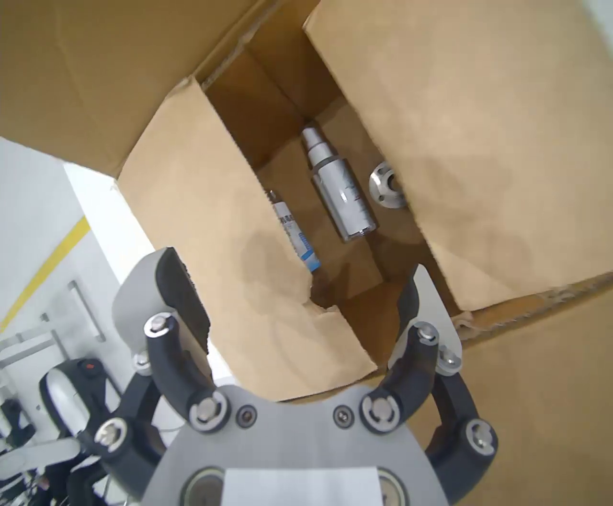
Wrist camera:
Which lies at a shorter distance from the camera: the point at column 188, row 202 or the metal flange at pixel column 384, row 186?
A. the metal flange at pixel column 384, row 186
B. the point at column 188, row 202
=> B
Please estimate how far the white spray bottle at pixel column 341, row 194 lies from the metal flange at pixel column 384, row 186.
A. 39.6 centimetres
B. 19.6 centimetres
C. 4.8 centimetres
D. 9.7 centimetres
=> C
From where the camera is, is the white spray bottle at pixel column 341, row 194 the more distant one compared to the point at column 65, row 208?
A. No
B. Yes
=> A
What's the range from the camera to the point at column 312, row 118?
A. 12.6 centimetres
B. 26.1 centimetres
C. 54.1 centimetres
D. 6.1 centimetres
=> B
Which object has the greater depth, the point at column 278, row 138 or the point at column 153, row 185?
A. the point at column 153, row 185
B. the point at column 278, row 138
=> B
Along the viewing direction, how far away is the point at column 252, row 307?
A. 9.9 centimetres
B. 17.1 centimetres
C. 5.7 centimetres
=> B
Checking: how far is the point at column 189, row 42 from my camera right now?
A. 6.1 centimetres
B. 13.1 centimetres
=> B
